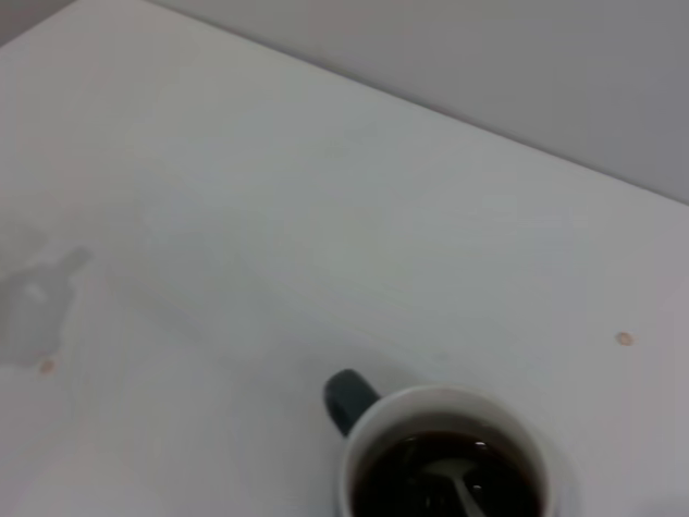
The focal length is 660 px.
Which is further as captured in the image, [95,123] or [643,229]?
[95,123]

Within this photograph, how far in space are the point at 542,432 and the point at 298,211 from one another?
0.693 ft

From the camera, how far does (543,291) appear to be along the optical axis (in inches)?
15.29

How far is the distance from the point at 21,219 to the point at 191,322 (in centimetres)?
16.7

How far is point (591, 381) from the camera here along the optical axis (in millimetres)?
350

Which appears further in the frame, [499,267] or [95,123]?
[95,123]

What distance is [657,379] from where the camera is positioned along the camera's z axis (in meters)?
0.348

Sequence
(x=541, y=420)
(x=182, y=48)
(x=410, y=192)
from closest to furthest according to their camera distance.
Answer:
(x=541, y=420), (x=410, y=192), (x=182, y=48)

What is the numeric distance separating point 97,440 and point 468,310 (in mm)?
217

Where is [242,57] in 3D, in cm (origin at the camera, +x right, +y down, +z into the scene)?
(-8.8, -17.3, 57.0)

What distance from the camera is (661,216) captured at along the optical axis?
16.33 inches

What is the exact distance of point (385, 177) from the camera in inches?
18.10

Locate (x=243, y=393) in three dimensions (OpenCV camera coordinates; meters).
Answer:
(-0.056, 0.075, 0.365)

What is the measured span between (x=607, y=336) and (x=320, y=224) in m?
0.189

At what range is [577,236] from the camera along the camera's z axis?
0.411 metres

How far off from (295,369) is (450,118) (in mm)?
232

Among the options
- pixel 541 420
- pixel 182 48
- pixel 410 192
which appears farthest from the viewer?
pixel 182 48

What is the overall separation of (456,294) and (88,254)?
0.244 meters

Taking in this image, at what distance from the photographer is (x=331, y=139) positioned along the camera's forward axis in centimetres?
49.1

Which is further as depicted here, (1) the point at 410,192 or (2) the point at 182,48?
(2) the point at 182,48

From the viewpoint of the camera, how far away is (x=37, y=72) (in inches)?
23.09

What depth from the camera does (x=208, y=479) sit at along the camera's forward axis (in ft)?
1.102

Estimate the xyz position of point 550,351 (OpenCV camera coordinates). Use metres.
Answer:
(0.113, 0.051, 0.364)
